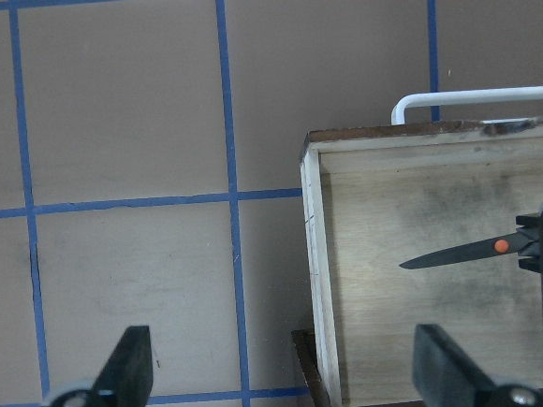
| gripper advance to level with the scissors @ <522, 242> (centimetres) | 18 |
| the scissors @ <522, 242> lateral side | right |
